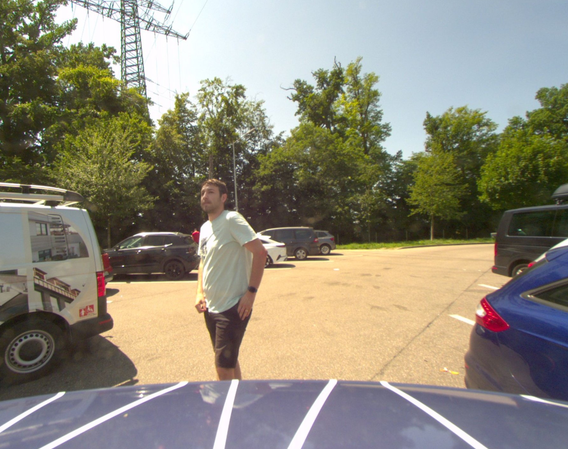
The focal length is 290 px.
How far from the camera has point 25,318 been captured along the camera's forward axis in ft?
8.36

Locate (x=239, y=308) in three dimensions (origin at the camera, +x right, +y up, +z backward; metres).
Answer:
(-0.33, -0.60, -2.01)

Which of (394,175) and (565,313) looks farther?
(394,175)

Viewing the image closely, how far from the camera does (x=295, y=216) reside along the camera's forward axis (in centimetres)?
2959

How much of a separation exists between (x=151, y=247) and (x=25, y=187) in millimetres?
16751

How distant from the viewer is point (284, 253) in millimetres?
12281

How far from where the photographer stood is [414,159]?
44293 mm

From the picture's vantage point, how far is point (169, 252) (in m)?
8.96

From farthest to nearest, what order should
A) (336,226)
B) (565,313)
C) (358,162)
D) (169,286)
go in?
(336,226), (358,162), (169,286), (565,313)

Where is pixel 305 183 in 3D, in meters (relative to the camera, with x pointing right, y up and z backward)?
(1.59, 3.60, -26.37)

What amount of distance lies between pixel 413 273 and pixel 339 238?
884 inches

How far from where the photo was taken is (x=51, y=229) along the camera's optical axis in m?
2.88

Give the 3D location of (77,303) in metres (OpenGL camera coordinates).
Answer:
(-2.39, -0.92, -2.97)

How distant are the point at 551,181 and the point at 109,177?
3406cm

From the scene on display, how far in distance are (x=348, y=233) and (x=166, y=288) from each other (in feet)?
92.1

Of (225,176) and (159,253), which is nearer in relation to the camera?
(159,253)

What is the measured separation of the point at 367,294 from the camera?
7.74 meters

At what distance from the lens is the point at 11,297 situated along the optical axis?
247cm

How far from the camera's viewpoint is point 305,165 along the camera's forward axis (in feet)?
106

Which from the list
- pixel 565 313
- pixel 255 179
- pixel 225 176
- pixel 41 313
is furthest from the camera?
pixel 225 176

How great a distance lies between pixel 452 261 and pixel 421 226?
26.0 metres

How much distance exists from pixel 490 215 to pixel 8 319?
50638mm

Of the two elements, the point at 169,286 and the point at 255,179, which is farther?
the point at 255,179
